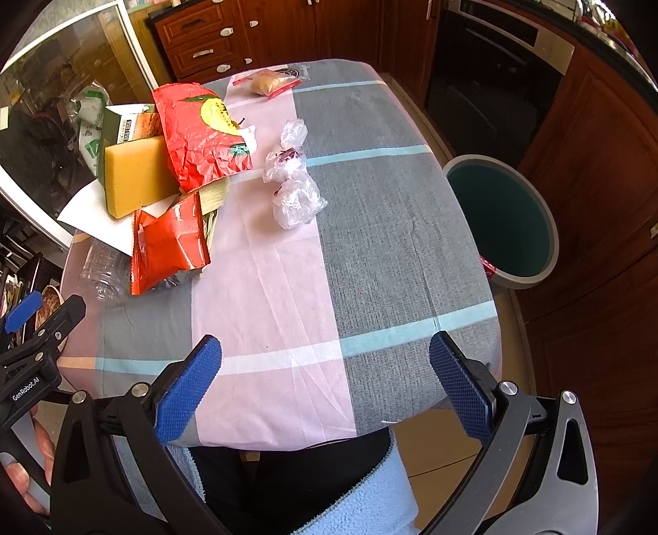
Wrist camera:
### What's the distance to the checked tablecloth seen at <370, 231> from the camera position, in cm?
24 centimetres from the camera.

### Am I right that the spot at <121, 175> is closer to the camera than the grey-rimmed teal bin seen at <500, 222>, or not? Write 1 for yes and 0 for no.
1

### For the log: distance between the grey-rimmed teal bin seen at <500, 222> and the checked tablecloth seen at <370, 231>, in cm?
36 centimetres or so.

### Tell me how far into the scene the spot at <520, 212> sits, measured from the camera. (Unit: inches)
14 inches or so.

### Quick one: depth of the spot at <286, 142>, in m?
Somewhere near 0.26 metres.

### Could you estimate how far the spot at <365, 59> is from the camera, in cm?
The depth is 108 centimetres.

